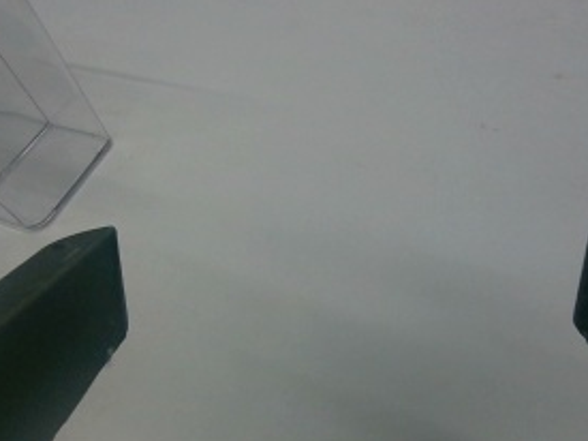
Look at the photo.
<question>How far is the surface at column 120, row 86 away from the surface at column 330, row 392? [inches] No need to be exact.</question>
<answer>8 in</answer>
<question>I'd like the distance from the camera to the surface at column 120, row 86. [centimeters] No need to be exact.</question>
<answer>26 cm</answer>
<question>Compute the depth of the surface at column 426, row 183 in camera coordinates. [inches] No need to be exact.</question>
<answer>8 in</answer>
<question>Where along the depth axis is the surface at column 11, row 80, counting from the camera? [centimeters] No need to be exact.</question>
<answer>17 cm</answer>
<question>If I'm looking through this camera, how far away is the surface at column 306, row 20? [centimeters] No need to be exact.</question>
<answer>27 cm</answer>
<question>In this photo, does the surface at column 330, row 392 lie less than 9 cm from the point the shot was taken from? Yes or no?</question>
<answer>No</answer>
